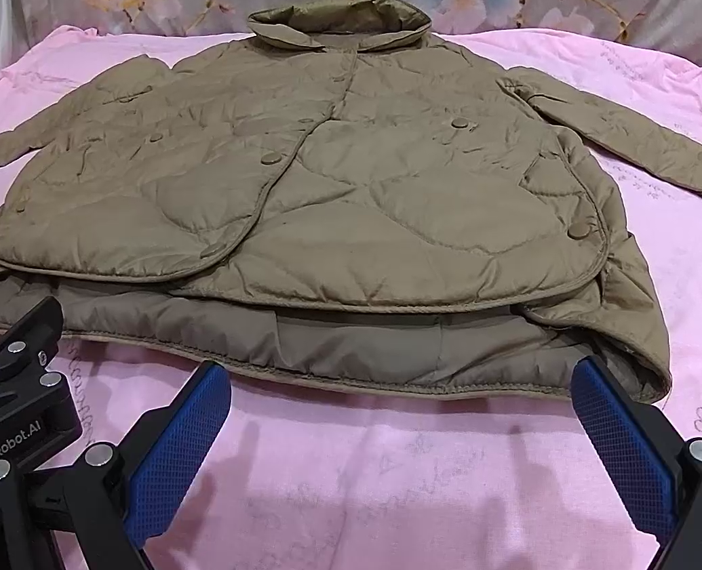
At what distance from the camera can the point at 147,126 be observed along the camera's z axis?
14.19 inches

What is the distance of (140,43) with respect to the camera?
621 millimetres

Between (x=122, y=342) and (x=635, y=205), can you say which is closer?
(x=122, y=342)

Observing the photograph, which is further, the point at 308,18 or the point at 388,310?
the point at 308,18

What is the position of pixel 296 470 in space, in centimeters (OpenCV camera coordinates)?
(-2.3, 7.4, 15.7)

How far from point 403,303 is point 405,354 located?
24 mm

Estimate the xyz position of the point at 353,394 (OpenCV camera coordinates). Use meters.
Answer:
(0.001, 0.048, 0.181)

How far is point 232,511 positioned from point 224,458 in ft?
0.078

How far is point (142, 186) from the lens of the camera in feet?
0.825

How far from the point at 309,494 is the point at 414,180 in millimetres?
181

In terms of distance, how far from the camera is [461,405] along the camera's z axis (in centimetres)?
17.3

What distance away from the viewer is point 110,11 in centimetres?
64.0

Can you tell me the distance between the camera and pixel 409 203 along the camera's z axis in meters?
0.228

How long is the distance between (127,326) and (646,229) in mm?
326

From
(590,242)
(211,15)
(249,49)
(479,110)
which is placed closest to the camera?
(590,242)

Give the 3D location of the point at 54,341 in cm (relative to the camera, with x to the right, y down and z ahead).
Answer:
(-11.7, 2.5, 13.5)

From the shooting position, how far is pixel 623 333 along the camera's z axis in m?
0.153

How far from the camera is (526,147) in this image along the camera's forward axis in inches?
11.58

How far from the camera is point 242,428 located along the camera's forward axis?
171 mm

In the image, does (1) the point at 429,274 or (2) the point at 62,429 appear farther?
(1) the point at 429,274

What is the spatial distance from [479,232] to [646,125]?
366 mm

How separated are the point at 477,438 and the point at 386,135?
21.4 centimetres

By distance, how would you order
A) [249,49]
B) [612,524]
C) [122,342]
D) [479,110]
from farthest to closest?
[249,49], [479,110], [122,342], [612,524]
